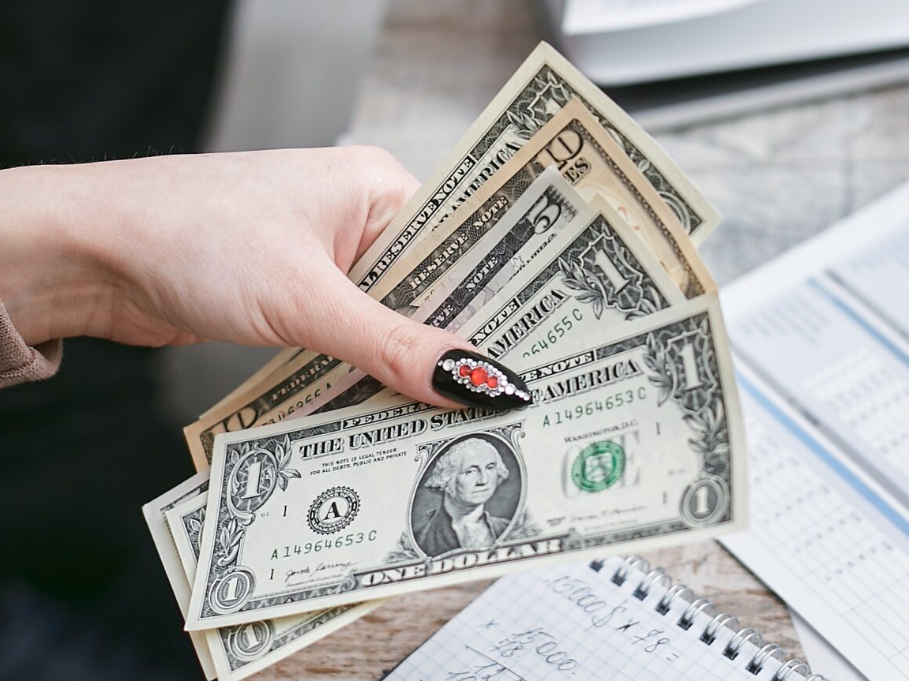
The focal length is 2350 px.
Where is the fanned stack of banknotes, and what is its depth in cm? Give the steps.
Location: (480, 482)
Endpoints: (194, 645), (698, 197)
Apparent span = √((698 − 194)² + (645 − 197)²) = 674 px
Real span ≈ 18.2 cm
Depth = focal length × real span ÷ apparent span = 2350 × 18.2 ÷ 674 = 63.5 cm
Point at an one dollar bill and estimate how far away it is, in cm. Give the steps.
Location: (480, 478)
Endpoints: (200, 555), (734, 409)
Apparent span = √((734 − 200)² + (555 − 409)²) = 554 px
Real span ≈ 14.6 cm
Depth = focal length × real span ÷ apparent span = 2350 × 14.6 ÷ 554 = 61.9 cm
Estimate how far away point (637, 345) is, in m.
0.619
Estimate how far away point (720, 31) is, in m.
0.803
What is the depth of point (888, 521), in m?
0.679
